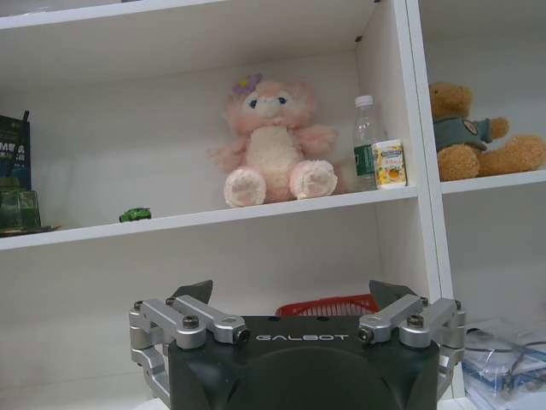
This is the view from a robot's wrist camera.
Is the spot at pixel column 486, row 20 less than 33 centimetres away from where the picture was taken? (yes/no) no
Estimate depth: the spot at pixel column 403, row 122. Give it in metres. 0.546
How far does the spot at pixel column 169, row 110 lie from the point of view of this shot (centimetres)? 76.2
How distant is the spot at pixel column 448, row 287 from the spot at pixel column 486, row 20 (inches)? 22.5
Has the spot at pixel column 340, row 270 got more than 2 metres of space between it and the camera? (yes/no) no
